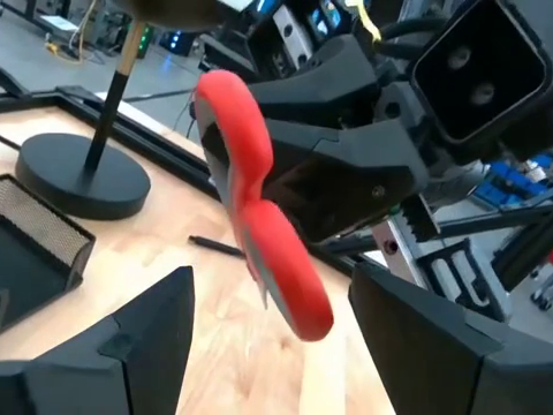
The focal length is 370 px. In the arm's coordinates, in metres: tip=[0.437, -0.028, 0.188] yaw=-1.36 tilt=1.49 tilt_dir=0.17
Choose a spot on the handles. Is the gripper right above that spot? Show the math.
Handles: at (257, 197)
Where the gripper would land: below the picture
Gap right in the picture ≈ -0.018 m
Gap up in the picture ≈ -0.006 m (measured in the arm's xy plane; from this camera angle, the point appears above the landing spot)
Picture right, in the arm's axes = (cos(yaw), sin(yaw)) = (cos(-1.36), sin(-1.36)) = (0.209, -0.978)
Picture up, in the arm's axes = (-sin(yaw), cos(yaw)) = (0.978, 0.209)
Move = gap right · picture right + gap up · picture up = -0.018 · (0.209, -0.978) + (-0.006) · (0.978, 0.209) = (-0.010, 0.016) m
Target = tip + move = (0.437, -0.028) + (-0.010, 0.016) = (0.427, -0.012) m
Distance to move = √((-0.010)² + 0.016²) = 0.019 m
Lined up (within 0.02 m)? 0.019 < 0.02, so yes
